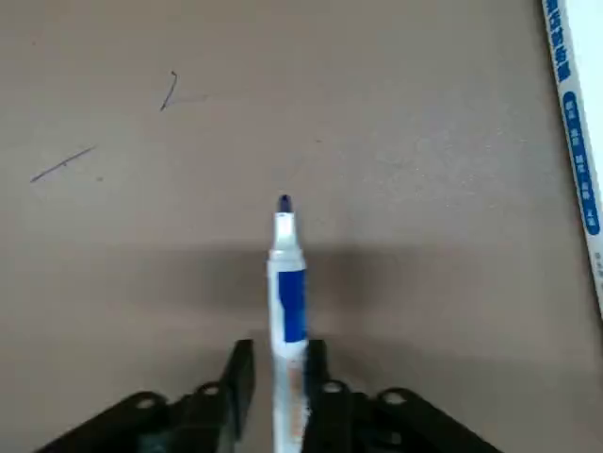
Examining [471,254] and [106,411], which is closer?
[106,411]

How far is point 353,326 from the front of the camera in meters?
0.171

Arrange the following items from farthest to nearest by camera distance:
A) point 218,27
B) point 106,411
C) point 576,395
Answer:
point 218,27
point 576,395
point 106,411

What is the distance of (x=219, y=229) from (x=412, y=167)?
0.098 meters

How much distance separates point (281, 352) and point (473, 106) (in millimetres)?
136

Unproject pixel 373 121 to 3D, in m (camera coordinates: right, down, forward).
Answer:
(0.033, -0.049, 0.169)

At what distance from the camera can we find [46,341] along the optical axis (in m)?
0.205

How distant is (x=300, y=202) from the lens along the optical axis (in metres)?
0.176

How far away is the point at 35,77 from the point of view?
0.205 metres

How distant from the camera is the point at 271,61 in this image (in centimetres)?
17.8

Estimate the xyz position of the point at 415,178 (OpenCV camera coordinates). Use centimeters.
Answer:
(5.1, -2.2, 16.5)

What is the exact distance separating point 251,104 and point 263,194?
4.5cm

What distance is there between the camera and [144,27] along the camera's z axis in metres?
0.192

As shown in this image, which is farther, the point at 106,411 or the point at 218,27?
the point at 218,27

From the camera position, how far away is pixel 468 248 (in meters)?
0.161

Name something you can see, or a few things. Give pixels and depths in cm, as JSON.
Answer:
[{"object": "marker", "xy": [286, 284], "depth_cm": 15.4}]

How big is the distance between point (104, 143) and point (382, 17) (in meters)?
0.156

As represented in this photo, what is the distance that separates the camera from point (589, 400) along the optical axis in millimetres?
152
